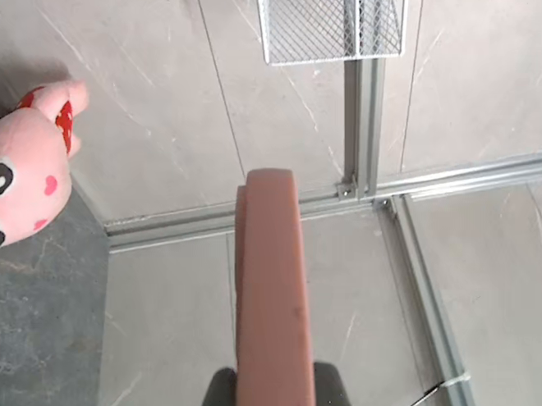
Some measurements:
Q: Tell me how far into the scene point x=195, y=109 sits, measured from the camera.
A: ~28.4 in
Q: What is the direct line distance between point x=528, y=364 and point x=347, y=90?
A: ~16.9 in
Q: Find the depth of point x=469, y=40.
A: ~26.5 in
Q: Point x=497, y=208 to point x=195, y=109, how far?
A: ~20.4 in
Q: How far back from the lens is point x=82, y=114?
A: ~27.5 in
